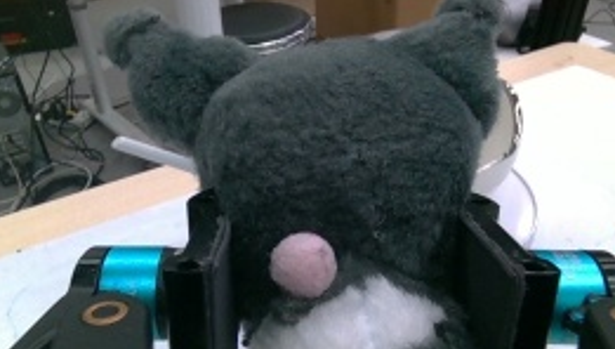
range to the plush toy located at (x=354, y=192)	8.0 cm
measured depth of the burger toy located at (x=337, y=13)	burger toy not visible
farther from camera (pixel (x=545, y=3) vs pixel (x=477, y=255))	pixel (x=545, y=3)
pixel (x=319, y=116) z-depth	8.3 cm
